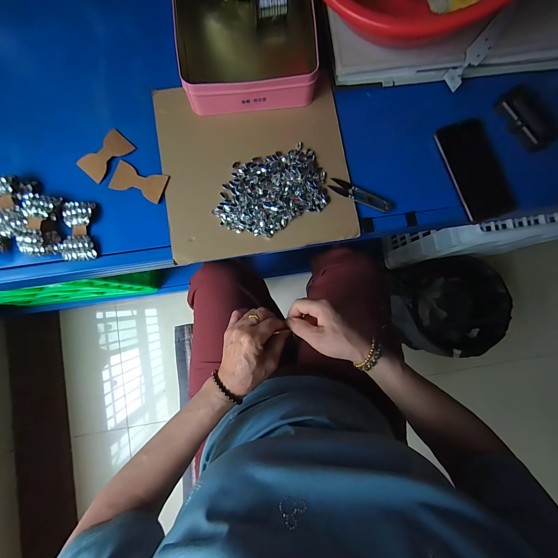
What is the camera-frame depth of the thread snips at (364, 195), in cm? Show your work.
Edges: (330, 180), (393, 207)
Physical size across the line of sight ≈ 10.6 cm
Apparent size = √((393 - 330)² + (207 - 180)²) = 69 px
Focal length ≈ 260 px
Depth = focal length × physical size / apparent size = 260 × 10.6 / 69 = 39.9 cm
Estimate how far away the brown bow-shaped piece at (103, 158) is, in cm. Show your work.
Edges: (86, 174), (125, 137)
Physical size across the line of sight ≈ 8.4 cm
Apparent size = √((125 - 86)² + (174 - 137)²) = 54 px
Depth = focal length × physical size / apparent size = 260 × 8.4 / 54 = 40.4 cm
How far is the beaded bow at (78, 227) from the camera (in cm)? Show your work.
Edges: (76, 201), (78, 260)
Physical size across the line of sight ≈ 8.8 cm
Apparent size = √((78 - 76)² + (260 - 201)²) = 59 px
Depth = focal length × physical size / apparent size = 260 × 8.8 / 59 = 38.8 cm
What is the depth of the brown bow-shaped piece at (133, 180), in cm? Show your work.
Edges: (113, 172), (164, 190)
Physical size across the line of sight ≈ 8.3 cm
Apparent size = √((164 - 113)² + (190 - 172)²) = 54 px
Depth = focal length × physical size / apparent size = 260 × 8.3 / 54 = 40.0 cm
